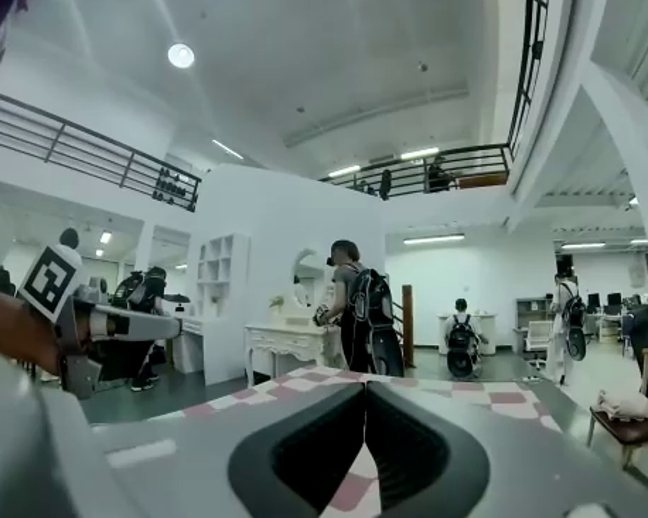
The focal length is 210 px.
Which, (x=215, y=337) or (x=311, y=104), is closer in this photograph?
(x=215, y=337)

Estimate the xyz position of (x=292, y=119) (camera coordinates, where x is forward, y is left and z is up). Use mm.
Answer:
(5816, 1038, 4035)

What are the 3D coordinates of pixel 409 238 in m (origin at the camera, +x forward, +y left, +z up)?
(4.316, -1.807, 0.466)

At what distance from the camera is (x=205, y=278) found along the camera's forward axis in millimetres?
3165

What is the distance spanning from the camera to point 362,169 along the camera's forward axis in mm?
4226

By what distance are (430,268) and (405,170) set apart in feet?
7.08

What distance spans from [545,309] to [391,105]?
603.0 centimetres

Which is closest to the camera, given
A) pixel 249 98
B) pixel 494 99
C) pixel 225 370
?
pixel 225 370

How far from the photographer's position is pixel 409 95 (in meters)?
4.53

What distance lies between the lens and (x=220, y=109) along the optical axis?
207.97 inches

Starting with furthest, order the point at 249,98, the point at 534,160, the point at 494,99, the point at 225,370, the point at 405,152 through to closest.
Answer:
1. the point at 405,152
2. the point at 249,98
3. the point at 494,99
4. the point at 225,370
5. the point at 534,160

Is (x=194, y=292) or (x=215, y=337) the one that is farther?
(x=194, y=292)

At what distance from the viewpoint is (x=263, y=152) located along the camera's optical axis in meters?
7.07

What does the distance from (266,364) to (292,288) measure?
0.97 metres

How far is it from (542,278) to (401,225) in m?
3.04

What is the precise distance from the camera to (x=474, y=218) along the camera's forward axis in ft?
10.00

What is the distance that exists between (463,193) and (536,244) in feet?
6.70

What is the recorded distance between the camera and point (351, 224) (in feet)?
7.12

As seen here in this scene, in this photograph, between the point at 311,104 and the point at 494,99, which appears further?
the point at 311,104

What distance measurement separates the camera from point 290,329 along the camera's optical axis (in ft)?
6.12

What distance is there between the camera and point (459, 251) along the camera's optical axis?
3.85 m

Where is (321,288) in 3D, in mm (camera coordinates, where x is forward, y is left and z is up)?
(2219, 26, -299)

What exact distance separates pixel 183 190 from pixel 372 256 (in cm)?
646.4
